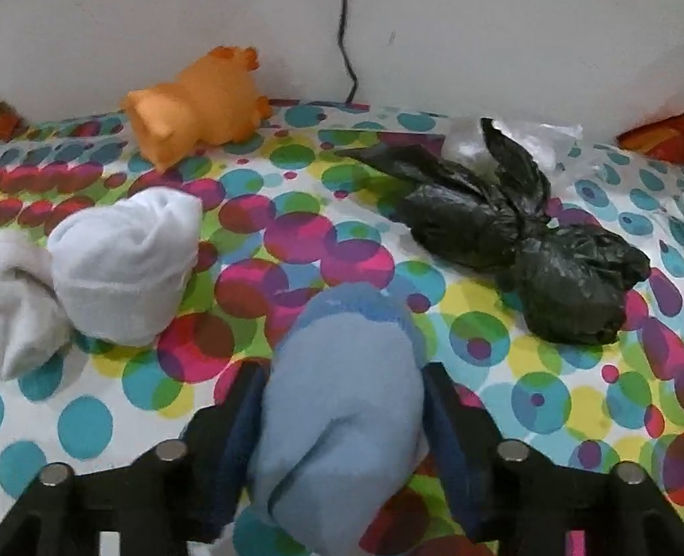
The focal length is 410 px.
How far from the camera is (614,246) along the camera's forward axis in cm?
13.1

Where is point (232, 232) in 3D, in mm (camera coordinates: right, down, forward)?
(-49, -20, 180)

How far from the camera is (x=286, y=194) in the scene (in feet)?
0.65

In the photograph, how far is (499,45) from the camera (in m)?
0.21

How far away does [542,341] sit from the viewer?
0.483 feet

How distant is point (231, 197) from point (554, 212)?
0.552 ft

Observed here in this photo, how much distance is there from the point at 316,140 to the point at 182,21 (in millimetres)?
122

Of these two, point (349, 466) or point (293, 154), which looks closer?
point (349, 466)

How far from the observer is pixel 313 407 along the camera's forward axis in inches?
3.60

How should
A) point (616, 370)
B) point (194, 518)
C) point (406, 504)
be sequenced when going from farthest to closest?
point (616, 370)
point (406, 504)
point (194, 518)

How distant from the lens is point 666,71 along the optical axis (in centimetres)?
19.7

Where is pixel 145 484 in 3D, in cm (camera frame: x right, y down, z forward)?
(-3.7, 4.0, 6.5)

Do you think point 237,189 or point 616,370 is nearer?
point 616,370

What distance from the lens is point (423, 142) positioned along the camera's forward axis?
23.0 centimetres

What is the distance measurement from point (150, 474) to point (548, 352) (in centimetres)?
14.1

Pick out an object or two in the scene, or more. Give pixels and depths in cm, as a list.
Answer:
- light blue sock roll [342,415]: 8.9 cm
- polka-dot cloth [15,422]: 11.4 cm
- knotted black plastic bag [529,255]: 13.4 cm
- orange toy pig [195,108]: 18.8 cm

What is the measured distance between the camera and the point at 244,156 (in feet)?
0.71

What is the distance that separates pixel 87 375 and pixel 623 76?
0.35 metres
